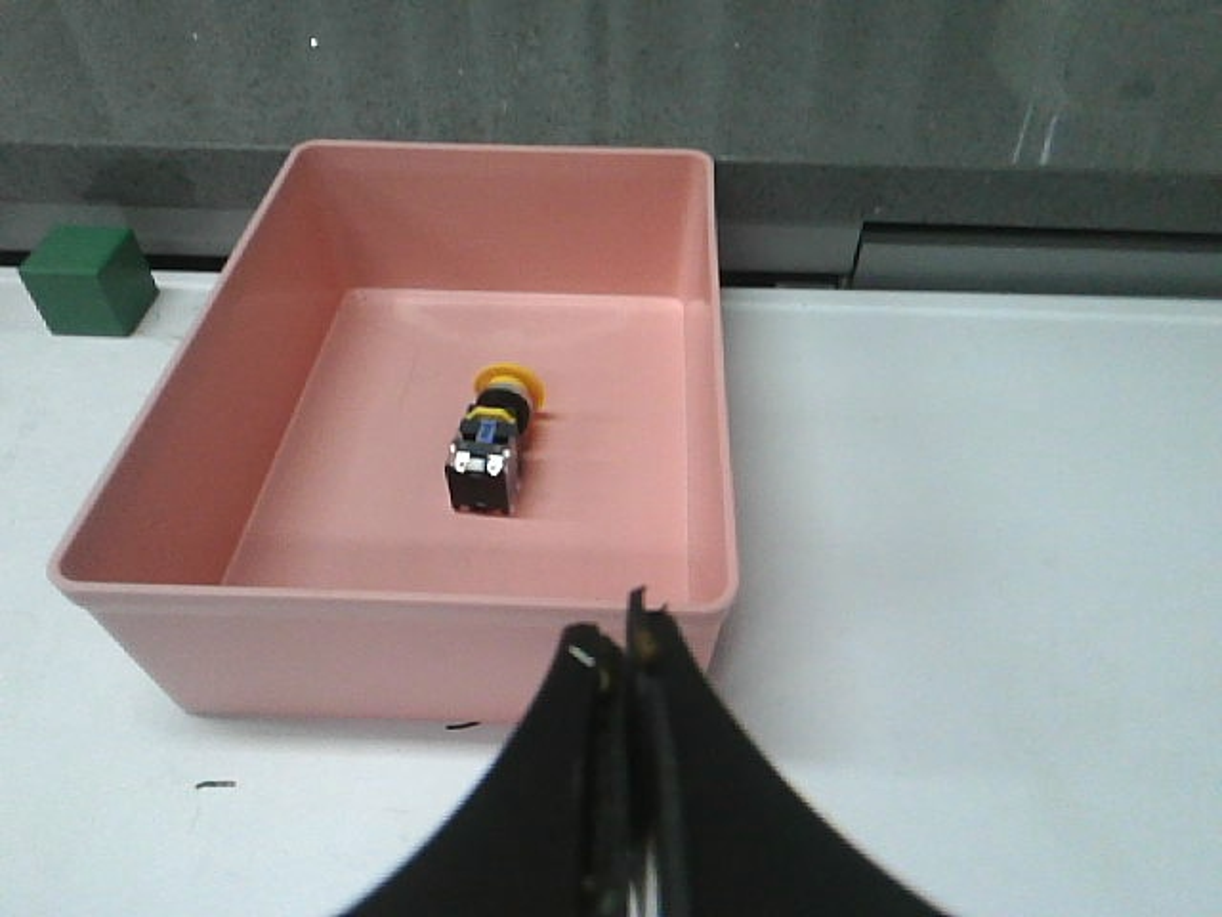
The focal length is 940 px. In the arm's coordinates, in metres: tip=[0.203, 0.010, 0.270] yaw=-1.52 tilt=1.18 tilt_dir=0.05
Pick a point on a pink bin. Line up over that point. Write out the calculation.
Pink bin: pixel (270, 545)
Going straight down, the gripper lands: below the picture
Gap right in the picture: about -0.171 m
Gap up in the picture: about 0.235 m
Picture right, in the arm's axes = (cos(yaw), sin(yaw)) = (cos(-1.52), sin(-1.52)) = (0.051, -0.999)
Picture up, in the arm's axes = (-sin(yaw), cos(yaw)) = (0.999, 0.051)
Move = gap right * picture right + gap up * picture up = -0.171 * (0.051, -0.999) + 0.235 * (0.999, 0.051) = (0.226, 0.183) m
Target = tip + move = (0.203, 0.010) + (0.226, 0.183) = (0.429, 0.193) m
Length of the move = sqrt(0.226^2 + 0.183^2) = 0.291 m
Lined up before the move (within 0.02 m)? 0.291 >= 0.02, so no
